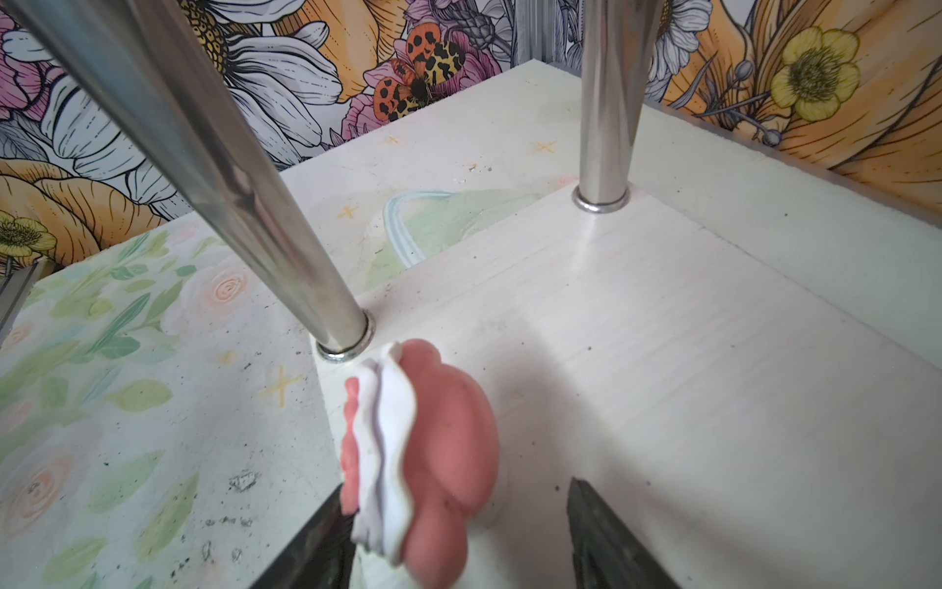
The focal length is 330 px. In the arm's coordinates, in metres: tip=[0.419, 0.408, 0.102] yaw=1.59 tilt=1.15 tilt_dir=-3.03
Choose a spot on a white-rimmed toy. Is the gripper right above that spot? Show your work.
White-rimmed toy: at (423, 448)
Spot straight below the gripper: (457, 500)
Gap right in the picture ≈ -0.001 m
Gap up in the picture ≈ 0.003 m
Picture right, in the arm's axes = (cos(yaw), sin(yaw)) = (cos(1.59), sin(1.59)) = (-0.019, 1.000)
Picture up, in the arm's axes = (-sin(yaw), cos(yaw)) = (-1.000, -0.019)
Move = gap right × picture right + gap up × picture up = -0.001 × (-0.019, 1.000) + 0.003 × (-1.000, -0.019) = (-0.003, -0.001) m
Goal = tip + move = (0.419, 0.408) + (-0.003, -0.001) = (0.416, 0.407) m
Length of the move = √((-0.003)² + (-0.001)²) = 0.003 m
Lined up (within 0.02 m)? 0.003 < 0.02, so yes
